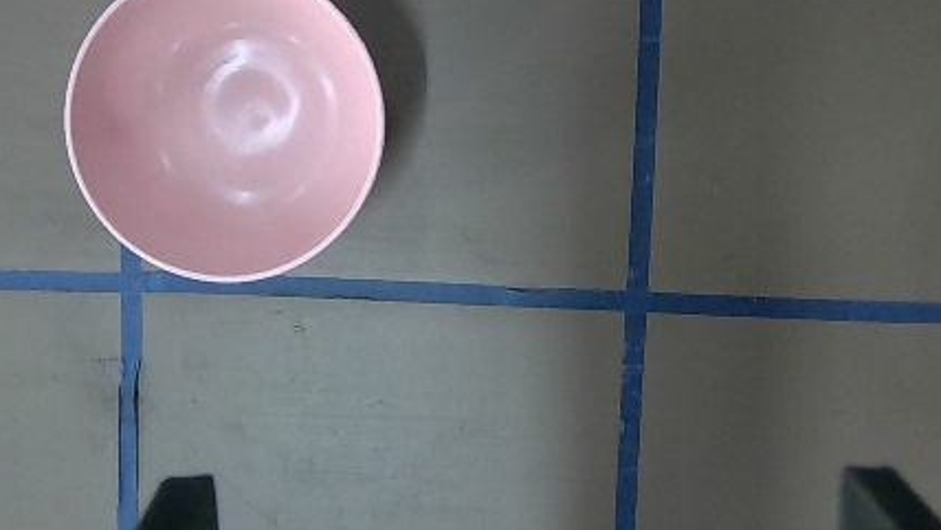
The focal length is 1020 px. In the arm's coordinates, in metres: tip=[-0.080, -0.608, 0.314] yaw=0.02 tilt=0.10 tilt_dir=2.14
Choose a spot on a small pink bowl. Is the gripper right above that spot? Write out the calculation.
Small pink bowl: at (223, 106)
Spot straight below the gripper: (509, 234)
Error right in the image ≈ -0.131 m
Error up in the image ≈ 0.063 m
Image right, in the arm's axes = (cos(yaw), sin(yaw)) = (cos(0.02), sin(0.02)) = (1.000, 0.020)
Image up, in the arm's axes = (-sin(yaw), cos(yaw)) = (-0.020, 1.000)
Move = error right · image right + error up · image up = -0.131 · (1.000, 0.020) + 0.063 · (-0.020, 1.000) = (-0.132, 0.060) m
Goal = tip + move = (-0.080, -0.608) + (-0.132, 0.060) = (-0.212, -0.548) m
Length of the move = √((-0.132)² + 0.060²) = 0.145 m
Lined up (within 0.02 m)? 0.145 ≥ 0.02, so no
